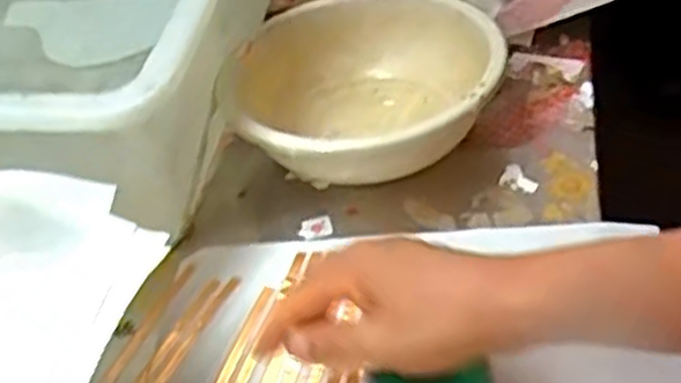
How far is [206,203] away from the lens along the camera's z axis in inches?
23.86

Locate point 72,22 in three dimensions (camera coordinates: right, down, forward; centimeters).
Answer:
(-20.0, -12.6, 63.6)

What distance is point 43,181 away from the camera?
44.0 cm

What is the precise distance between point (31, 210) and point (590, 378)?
285mm

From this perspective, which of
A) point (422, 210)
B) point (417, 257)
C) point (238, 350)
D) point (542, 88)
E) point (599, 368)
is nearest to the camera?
point (417, 257)

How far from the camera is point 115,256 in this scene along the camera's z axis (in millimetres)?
411

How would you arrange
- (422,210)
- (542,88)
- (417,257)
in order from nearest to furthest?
(417,257) → (422,210) → (542,88)

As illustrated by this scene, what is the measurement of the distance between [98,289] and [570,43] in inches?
16.36

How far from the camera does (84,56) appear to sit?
61.1 centimetres

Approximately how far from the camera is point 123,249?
16.45 inches

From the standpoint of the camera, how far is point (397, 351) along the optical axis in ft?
1.206

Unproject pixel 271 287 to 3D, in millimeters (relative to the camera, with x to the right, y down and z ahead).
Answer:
(-41, 57, 511)

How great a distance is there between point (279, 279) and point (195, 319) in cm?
5.4

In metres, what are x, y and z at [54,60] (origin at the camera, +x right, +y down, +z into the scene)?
(-0.206, -0.094, 0.617)

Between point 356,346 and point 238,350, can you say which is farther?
point 238,350

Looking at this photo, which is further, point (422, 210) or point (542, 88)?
point (542, 88)

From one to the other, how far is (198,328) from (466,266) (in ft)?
0.638

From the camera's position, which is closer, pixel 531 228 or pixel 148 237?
pixel 148 237

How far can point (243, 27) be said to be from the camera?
65.4 cm

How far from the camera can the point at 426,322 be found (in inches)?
14.26

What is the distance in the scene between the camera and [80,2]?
650 millimetres

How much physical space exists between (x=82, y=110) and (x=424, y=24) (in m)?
0.279

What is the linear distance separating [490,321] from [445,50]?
1.010ft
